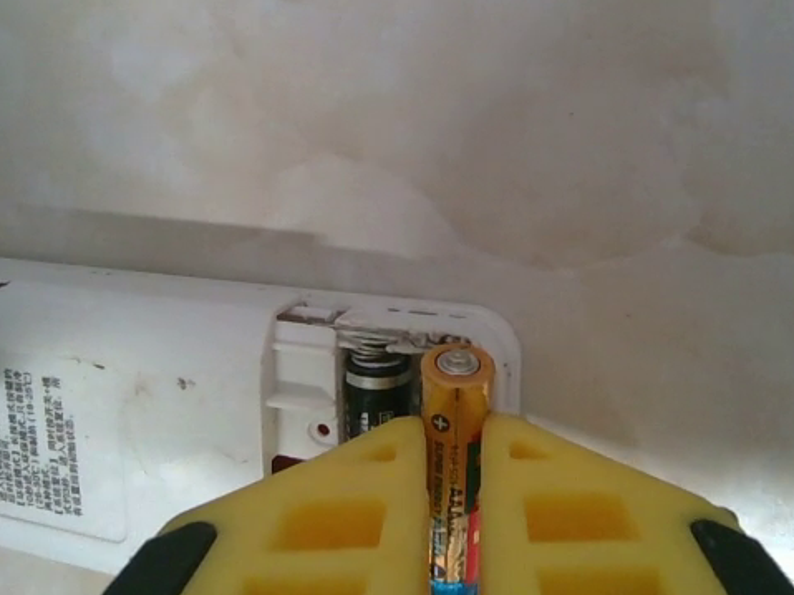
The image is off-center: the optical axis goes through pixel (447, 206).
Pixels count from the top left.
What move, in inches along the camera axes (x right, y forward, z up), would bring the gripper's fingertips exactly to the label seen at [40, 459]? Answer: (-2.8, 0.8, -0.4)
How far and in which direction is the black battery from the gripper's fingertips? Give it as x, y, z in inches using camera axes x right, y forward, z up. Answer: (-0.4, 0.1, 0.4)
